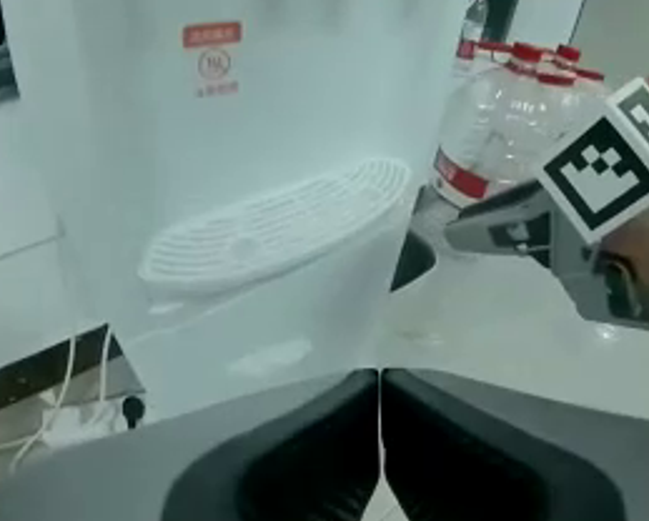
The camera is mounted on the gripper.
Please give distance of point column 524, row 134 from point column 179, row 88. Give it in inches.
Approx. 28.3 in
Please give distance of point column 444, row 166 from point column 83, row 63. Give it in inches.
Approx. 29.6 in
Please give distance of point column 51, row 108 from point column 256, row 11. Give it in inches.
Approx. 4.7 in
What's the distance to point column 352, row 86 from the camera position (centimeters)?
Approx. 26.3 cm
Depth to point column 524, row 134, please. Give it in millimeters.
Approx. 685 mm
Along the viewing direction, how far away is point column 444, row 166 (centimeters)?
Approx. 78.6 cm
